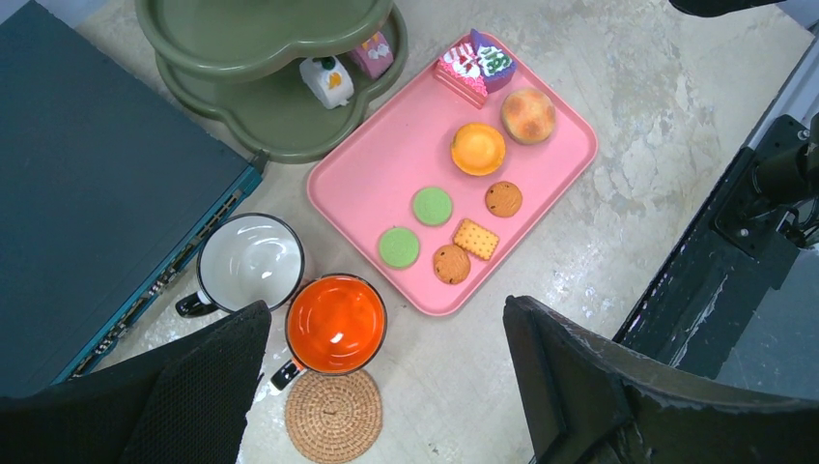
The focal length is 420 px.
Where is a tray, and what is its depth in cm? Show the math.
Pixel: (390, 159)
Opposite edges: (387, 102), (523, 236)
Apparent size = √((523 - 387)² + (236 - 102)²) = 191 px
Real size ≈ 22.2 cm
Depth = focal length × real size / apparent size = 420 × 22.2 / 191 = 48.8 cm
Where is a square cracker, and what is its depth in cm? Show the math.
Pixel: (473, 239)
Opposite edges: (458, 229), (493, 249)
Apparent size = √((493 - 458)² + (249 - 229)²) = 40 px
Real size ≈ 4.5 cm
Depth = focal length × real size / apparent size = 420 × 4.5 / 40 = 47.2 cm
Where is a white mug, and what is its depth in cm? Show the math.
Pixel: (254, 263)
Opposite edges: (196, 267), (307, 257)
Apparent size = √((307 - 196)² + (267 - 257)²) = 111 px
Real size ≈ 9.2 cm
Depth = focal length × real size / apparent size = 420 × 9.2 / 111 = 34.8 cm
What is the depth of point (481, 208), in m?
0.48
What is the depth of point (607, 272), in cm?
48.7
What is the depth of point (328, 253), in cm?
45.5
